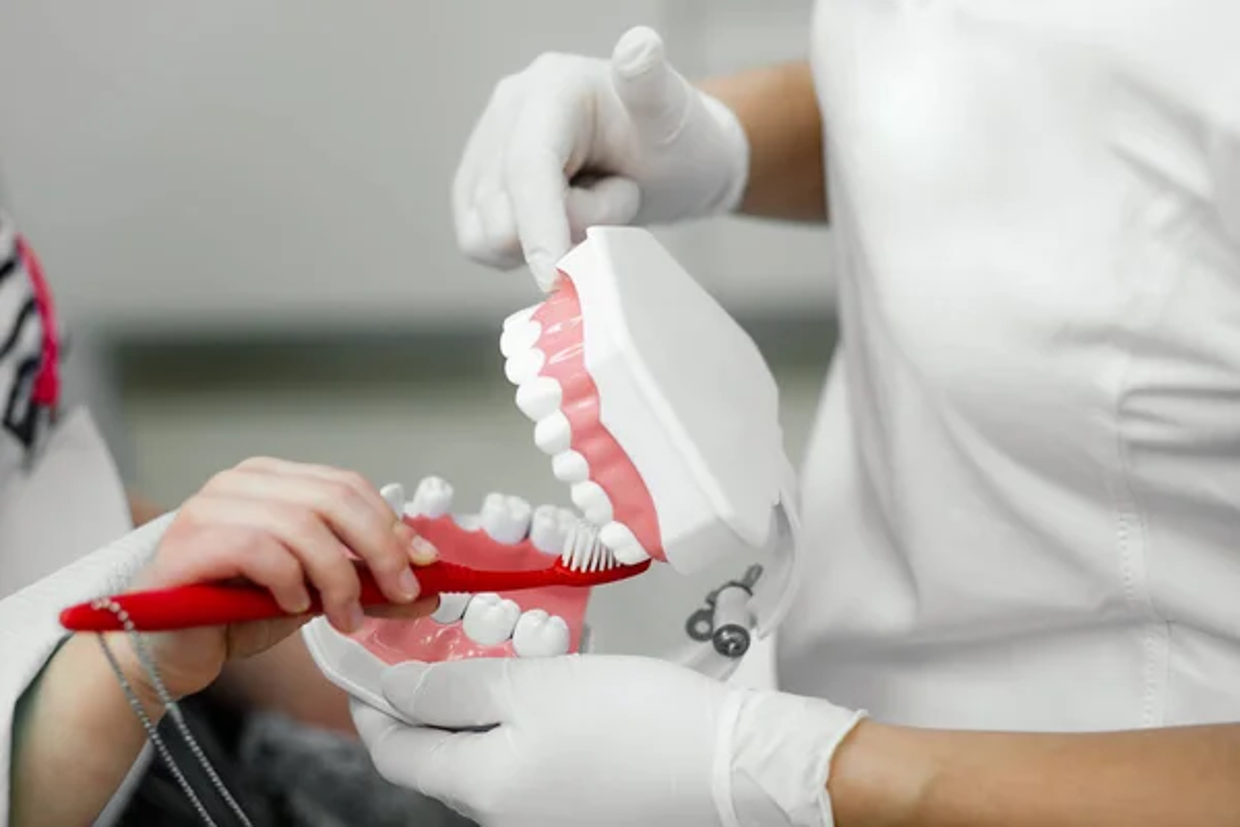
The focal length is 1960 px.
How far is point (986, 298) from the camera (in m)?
0.76
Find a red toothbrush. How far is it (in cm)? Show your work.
Position in the image: (432, 584)
Opposite edges: (60, 621), (647, 563)
Span in the image = sqrt((647 - 60)^2 + (621 - 563)^2) = 590 px
Real span: about 20.3 cm
Depth = focal length * real span / span in the image = 1960 * 20.3 / 590 = 67.4 cm
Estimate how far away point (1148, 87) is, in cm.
71.6
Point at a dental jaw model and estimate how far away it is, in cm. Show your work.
Position in the image: (623, 472)
Opposite edges: (387, 708), (734, 323)
Span in the image = sqrt((734 - 387)^2 + (708 - 323)^2) = 518 px
Real span: about 18.4 cm
Depth = focal length * real span / span in the image = 1960 * 18.4 / 518 = 69.6 cm
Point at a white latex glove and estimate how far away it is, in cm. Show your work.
Position in the image: (592, 156)
Opposite edges: (453, 201), (730, 110)
Span in the image = sqrt((730 - 453)^2 + (201 - 110)^2) = 292 px
Real span: about 13.0 cm
Depth = focal length * real span / span in the image = 1960 * 13.0 / 292 = 87.3 cm
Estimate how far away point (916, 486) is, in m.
0.81
